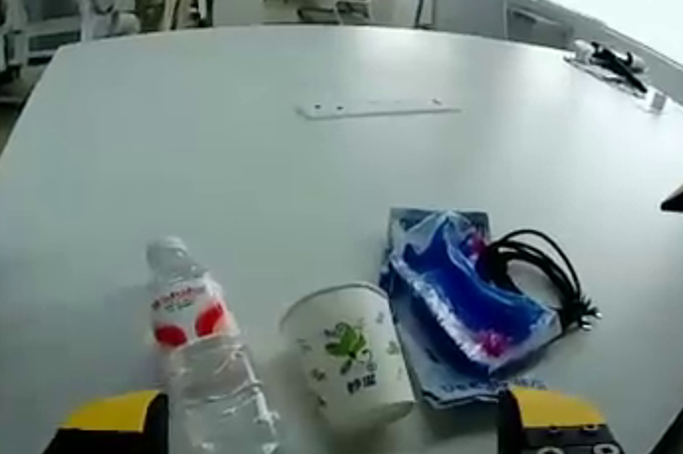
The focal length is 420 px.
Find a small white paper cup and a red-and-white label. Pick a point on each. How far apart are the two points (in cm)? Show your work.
Small white paper cup: pixel (342, 334), depth ≈ 23.3 cm
Red-and-white label: pixel (191, 310), depth ≈ 23.1 cm
Difference in the image plane ≈ 8.9 cm
Depth difference = 23.3 - 23.1 = 0.2 cm
Total distance = √(difference in the image plane² + depth difference²) = √(8.9² + 0.2²) = 8.9 cm
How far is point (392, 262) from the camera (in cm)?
33.9
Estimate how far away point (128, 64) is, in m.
0.731
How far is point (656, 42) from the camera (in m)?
1.824
